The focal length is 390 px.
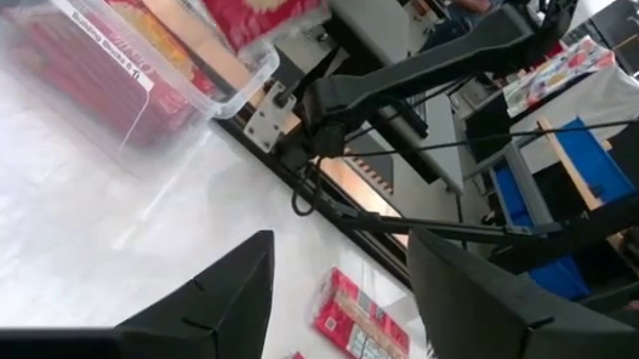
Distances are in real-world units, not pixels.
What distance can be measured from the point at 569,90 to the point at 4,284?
4251 millimetres

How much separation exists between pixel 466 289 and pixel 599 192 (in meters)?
3.172

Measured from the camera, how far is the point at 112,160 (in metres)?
0.405

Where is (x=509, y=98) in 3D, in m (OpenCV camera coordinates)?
(2.123, -0.901, 4.440)

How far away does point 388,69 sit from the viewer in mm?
539

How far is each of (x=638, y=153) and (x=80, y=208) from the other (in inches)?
148.08

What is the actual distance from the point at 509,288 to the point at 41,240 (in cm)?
36.5

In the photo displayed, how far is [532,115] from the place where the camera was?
3.749 m

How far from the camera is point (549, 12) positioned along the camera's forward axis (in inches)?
17.91

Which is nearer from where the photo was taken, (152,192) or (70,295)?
(70,295)

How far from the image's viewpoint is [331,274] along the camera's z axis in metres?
0.552

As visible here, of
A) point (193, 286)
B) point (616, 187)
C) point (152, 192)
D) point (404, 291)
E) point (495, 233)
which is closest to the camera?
point (193, 286)

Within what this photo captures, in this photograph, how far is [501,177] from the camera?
11.368 ft

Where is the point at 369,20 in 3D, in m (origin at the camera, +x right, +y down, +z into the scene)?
(0.111, -0.360, 0.888)

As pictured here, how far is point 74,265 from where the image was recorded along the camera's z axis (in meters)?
0.327

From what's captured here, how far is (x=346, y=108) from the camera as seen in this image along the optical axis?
521 mm

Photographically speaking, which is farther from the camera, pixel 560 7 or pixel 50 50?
pixel 560 7

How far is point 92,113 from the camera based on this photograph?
40.3 cm

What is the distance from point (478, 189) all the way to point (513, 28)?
11.942ft

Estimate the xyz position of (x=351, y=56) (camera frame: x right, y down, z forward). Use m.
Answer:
(0.068, -0.268, 0.858)

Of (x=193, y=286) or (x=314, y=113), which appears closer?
(x=193, y=286)

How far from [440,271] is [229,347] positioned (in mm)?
47

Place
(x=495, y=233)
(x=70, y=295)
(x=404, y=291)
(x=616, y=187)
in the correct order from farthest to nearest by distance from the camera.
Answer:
(x=616, y=187)
(x=404, y=291)
(x=495, y=233)
(x=70, y=295)
